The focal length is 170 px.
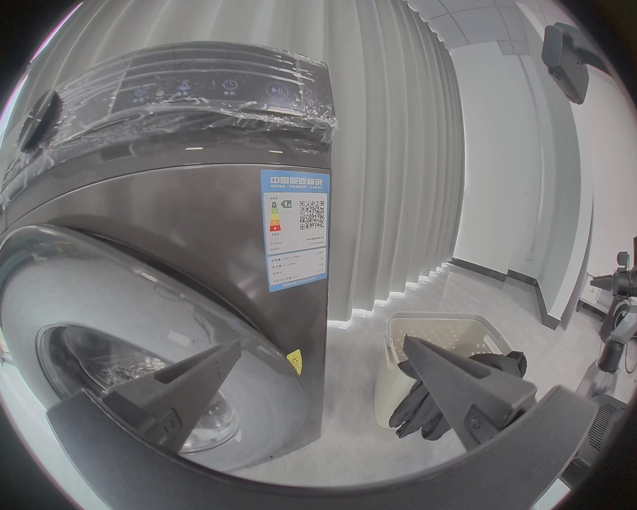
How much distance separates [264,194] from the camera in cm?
13.3

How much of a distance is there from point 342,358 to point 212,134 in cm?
87.2

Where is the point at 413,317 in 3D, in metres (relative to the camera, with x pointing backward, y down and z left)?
(-0.507, 0.208, -0.315)

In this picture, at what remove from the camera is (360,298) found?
1.011m

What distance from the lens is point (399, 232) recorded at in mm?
993

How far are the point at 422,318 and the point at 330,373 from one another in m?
0.443

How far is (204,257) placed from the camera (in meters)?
0.123

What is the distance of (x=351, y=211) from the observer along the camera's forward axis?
29.86 inches

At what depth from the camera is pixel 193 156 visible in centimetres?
9.6

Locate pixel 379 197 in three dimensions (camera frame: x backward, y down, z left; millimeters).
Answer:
(-831, -297, -315)

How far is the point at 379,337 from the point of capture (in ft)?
2.789

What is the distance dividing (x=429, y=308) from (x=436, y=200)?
0.871 meters

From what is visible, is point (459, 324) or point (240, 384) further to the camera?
point (459, 324)

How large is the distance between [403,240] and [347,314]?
0.631 metres

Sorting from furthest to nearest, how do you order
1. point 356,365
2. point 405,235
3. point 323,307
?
point 405,235 → point 356,365 → point 323,307

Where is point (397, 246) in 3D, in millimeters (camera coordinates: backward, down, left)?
(-1026, -53, -497)

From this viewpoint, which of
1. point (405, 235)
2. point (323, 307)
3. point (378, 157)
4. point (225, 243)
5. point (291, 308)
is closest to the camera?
point (225, 243)

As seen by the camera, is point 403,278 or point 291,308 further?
point 403,278

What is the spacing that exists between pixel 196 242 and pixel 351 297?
0.880m

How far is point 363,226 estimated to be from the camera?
0.880 metres

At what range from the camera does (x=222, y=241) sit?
0.415 ft

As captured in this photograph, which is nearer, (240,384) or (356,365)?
(240,384)

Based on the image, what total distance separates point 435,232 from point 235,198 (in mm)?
1627
